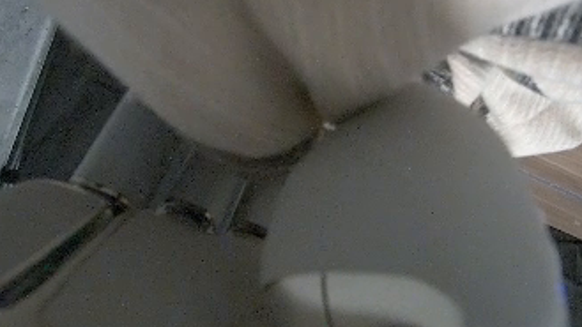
The photo places pixel x=41, y=41 at a depth of 0.727m.
The depth of pixel x=577, y=218 is 0.585m.
From pixel x=577, y=218 to pixel x=96, y=101 it is 0.855m.
From the lens, pixel x=29, y=152 is about 0.779m away.
The real-world distance between pixel x=36, y=133 and pixel x=69, y=92 is approximately 0.095m.
In this image, the depth of pixel x=69, y=92 is roughly 0.765m.
